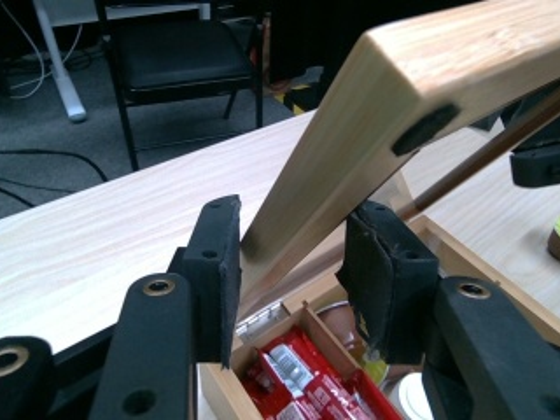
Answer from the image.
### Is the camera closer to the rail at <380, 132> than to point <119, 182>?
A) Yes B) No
A)

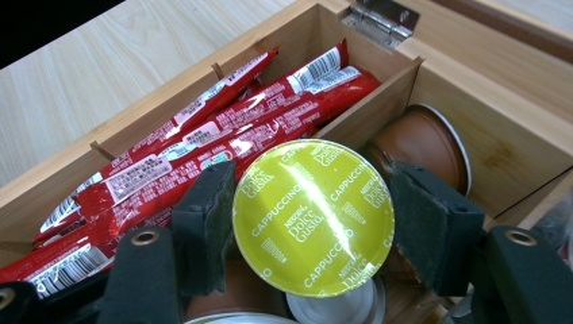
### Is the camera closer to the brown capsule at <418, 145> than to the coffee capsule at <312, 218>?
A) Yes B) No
B)

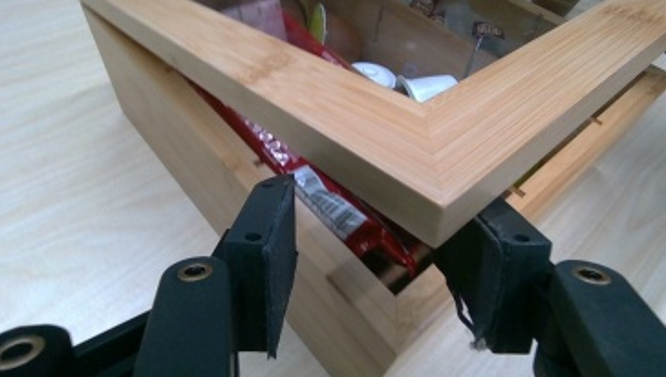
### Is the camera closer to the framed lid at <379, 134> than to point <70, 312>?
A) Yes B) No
A)

